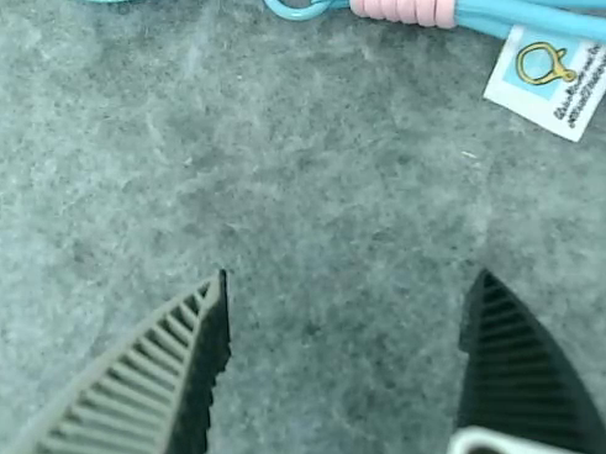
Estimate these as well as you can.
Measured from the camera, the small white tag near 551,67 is 14.7 centimetres away.
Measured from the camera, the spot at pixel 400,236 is 14.8 centimetres away.
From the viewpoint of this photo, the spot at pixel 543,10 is 14.1 centimetres away.
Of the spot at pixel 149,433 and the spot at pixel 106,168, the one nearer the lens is the spot at pixel 149,433.
